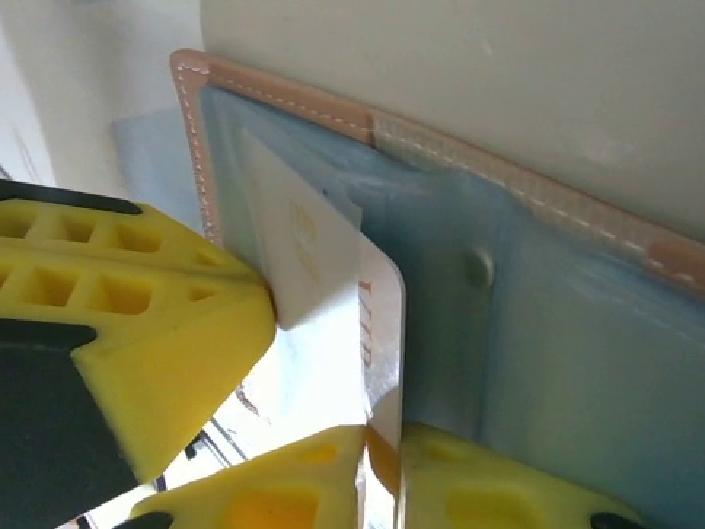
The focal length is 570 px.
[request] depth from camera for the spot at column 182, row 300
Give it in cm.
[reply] The camera is 11.1 centimeters from the spot at column 182, row 300.
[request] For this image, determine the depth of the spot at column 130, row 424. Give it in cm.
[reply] Roughly 10.3 centimeters.
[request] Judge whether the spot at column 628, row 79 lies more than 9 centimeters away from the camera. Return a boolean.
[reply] False
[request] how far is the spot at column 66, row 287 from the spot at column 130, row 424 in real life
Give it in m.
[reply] It's about 0.029 meters.
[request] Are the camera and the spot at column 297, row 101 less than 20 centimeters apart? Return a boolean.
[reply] True
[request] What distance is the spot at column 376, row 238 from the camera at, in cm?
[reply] It's 8.4 centimeters away.
